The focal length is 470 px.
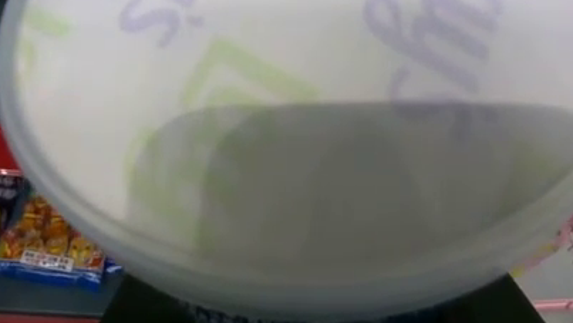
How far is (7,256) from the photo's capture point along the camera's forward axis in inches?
25.26

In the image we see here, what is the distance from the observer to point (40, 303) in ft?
2.07

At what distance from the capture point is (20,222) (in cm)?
66.8

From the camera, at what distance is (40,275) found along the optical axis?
640 millimetres

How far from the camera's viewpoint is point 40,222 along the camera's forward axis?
0.67 m
